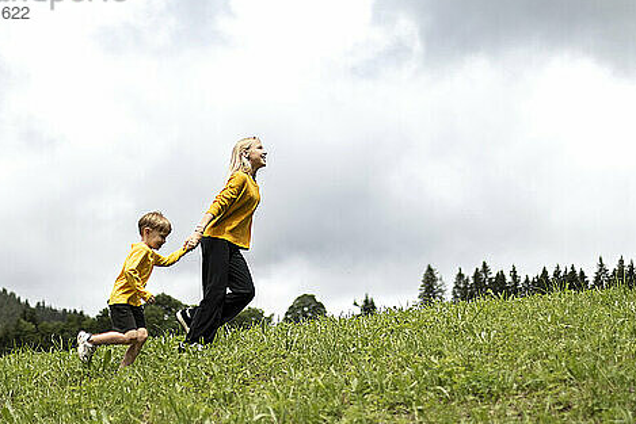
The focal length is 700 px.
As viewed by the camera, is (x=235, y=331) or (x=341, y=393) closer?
(x=341, y=393)

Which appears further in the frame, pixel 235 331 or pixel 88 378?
pixel 235 331

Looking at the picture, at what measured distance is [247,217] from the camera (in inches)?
378

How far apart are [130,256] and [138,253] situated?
0.40ft

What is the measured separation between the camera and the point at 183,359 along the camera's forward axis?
882cm

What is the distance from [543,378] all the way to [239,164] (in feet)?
17.4

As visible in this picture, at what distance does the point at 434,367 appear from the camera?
6.49 m

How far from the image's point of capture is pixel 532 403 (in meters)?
5.57

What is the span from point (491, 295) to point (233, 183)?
441 cm

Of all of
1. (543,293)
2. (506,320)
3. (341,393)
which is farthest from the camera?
(543,293)

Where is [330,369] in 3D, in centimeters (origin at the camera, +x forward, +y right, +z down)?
(730, 13, 166)

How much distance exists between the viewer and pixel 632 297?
29.6ft

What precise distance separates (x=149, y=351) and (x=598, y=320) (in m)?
6.07

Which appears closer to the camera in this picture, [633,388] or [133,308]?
[633,388]

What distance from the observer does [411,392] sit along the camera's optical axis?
19.6 feet

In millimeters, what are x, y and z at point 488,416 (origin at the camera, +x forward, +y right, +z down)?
(5368, 1332, 1597)

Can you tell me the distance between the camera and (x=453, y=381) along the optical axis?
20.2ft

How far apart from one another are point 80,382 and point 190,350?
1403 mm

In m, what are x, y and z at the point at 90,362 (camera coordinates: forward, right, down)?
(9.38, -3.05, 2.02)

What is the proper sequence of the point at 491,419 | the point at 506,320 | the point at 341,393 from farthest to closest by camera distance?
the point at 506,320 > the point at 341,393 > the point at 491,419

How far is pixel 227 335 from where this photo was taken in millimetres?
10622

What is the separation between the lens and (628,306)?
8221mm

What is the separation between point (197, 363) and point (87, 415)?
1.66m
